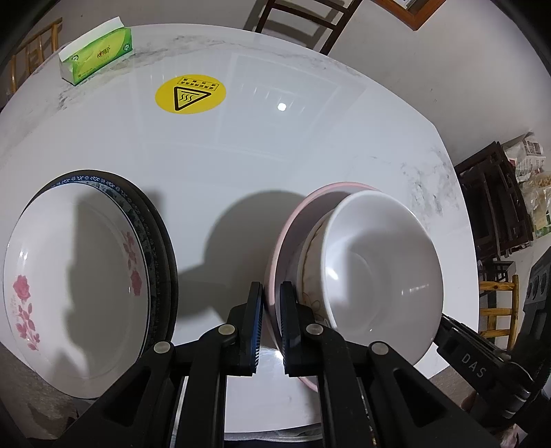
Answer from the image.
**Need to know if pixel <315, 181> is further from the camera than pixel <131, 313>. Write 1 for yes and 0 for no.**
1

**Is pixel <169, 283> at a shallower depth than pixel <267, 146>? Write 1 for yes and 0 for no.**
1

**depth from camera for pixel <413, 271>**
Roughly 0.146 meters

**Between pixel <315, 181> and pixel <155, 284>, how far is it?**
Roughly 0.196 meters

**At what distance from the camera does pixel <155, 284> appear?**
Roughly 0.128 meters

